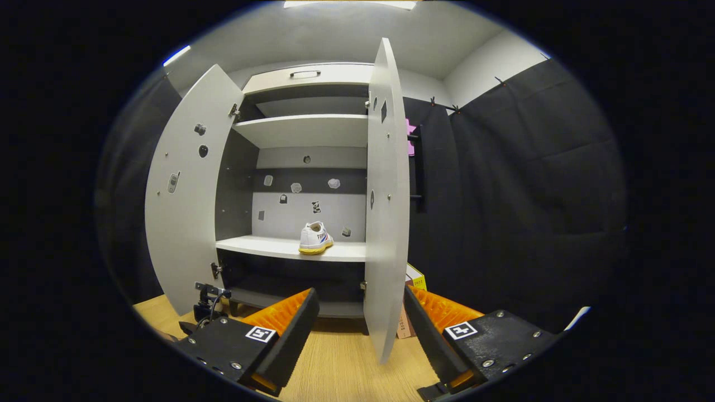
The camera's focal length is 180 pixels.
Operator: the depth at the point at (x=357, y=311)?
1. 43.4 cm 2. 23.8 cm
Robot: 1
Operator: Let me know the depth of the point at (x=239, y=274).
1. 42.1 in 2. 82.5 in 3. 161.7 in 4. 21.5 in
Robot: 4
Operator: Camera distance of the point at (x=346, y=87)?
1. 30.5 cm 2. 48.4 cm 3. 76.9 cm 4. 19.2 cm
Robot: 2
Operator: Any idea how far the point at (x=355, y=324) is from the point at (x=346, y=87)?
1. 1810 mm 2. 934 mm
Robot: 2
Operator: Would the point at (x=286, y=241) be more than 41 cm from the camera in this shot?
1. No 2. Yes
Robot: 2
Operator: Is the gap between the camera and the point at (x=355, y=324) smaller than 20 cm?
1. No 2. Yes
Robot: 1
